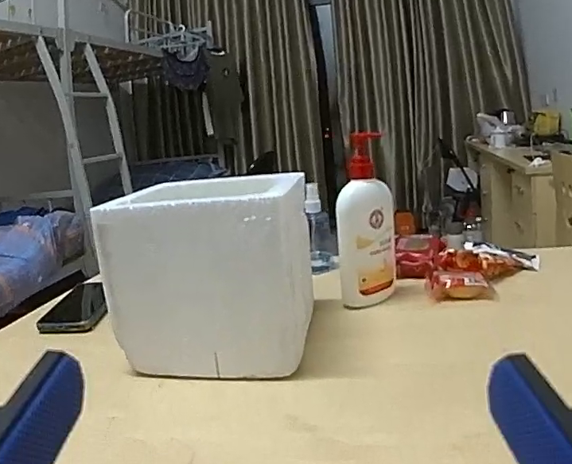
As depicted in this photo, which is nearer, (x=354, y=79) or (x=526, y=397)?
(x=526, y=397)

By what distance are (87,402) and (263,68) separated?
12.617 ft

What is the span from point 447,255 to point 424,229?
322.4 centimetres

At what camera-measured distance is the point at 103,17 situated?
3801 millimetres

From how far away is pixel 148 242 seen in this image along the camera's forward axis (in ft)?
1.32

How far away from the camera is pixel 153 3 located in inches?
158.21

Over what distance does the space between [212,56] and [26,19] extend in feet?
4.81

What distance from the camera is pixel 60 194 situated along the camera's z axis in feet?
7.16

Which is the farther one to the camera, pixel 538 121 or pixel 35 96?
pixel 35 96

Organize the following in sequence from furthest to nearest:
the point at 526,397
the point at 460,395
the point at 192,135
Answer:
the point at 192,135 > the point at 460,395 > the point at 526,397

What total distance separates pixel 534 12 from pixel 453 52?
2.557 feet

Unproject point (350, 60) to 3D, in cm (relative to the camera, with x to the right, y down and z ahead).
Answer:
(51.8, -137.0, 372.0)

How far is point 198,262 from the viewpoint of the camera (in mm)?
401

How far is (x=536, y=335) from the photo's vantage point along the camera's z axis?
0.43 m

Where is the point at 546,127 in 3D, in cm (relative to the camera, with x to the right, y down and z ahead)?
(163.4, -64.4, 270.2)

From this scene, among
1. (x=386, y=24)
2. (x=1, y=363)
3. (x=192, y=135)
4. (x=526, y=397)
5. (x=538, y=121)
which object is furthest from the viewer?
(x=192, y=135)

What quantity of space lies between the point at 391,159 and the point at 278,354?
355.2 centimetres

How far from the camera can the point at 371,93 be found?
374.8 centimetres

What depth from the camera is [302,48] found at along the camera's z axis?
3.82m

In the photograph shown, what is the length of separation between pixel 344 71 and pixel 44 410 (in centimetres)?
391.5

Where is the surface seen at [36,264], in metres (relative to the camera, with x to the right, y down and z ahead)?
(-0.910, 0.123, 1.614)

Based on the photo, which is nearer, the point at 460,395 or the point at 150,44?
the point at 460,395

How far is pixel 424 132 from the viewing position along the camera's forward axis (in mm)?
3691
